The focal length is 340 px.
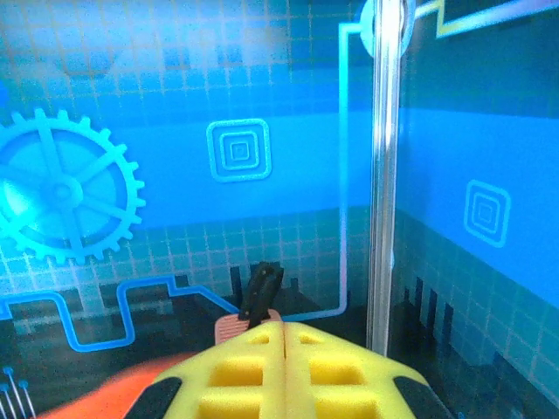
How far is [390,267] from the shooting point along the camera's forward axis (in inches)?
28.00

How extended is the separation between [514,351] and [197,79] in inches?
23.95

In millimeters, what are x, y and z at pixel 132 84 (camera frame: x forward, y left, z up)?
(574, 251, 218)

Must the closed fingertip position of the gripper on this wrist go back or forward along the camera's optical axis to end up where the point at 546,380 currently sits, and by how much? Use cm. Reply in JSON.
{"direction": "forward", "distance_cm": 27.6}

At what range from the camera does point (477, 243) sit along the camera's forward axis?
449mm

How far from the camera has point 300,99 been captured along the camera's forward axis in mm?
621

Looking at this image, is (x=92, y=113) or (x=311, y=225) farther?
(x=311, y=225)

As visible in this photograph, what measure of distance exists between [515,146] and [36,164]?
2.356ft

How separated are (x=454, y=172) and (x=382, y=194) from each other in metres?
0.199

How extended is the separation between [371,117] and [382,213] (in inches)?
7.41

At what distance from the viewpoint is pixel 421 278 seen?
602 mm

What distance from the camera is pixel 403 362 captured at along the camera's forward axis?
0.720 m

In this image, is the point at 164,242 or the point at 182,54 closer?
the point at 182,54

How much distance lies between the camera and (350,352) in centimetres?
7.2

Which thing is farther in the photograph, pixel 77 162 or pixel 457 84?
pixel 77 162

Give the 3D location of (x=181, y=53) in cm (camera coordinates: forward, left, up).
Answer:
(57.1, 16.7, 26.8)

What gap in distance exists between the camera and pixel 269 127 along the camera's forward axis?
630mm

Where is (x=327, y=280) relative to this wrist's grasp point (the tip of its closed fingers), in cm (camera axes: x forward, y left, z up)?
(65.8, -10.2, -11.4)

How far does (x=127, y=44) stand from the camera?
55.5 cm

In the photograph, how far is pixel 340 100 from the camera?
63.0 cm

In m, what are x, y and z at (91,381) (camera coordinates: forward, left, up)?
(0.736, 0.413, -0.366)

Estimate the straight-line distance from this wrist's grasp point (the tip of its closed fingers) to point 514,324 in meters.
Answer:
0.428

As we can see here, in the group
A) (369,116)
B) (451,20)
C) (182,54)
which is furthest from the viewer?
(369,116)

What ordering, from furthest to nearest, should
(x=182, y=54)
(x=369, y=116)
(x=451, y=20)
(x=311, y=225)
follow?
(x=311, y=225)
(x=369, y=116)
(x=182, y=54)
(x=451, y=20)

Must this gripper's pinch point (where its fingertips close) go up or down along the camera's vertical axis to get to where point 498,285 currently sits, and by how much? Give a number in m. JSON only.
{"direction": "down", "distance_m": 0.056}

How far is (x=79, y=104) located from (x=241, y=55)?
0.287 metres

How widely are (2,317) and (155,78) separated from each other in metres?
0.554
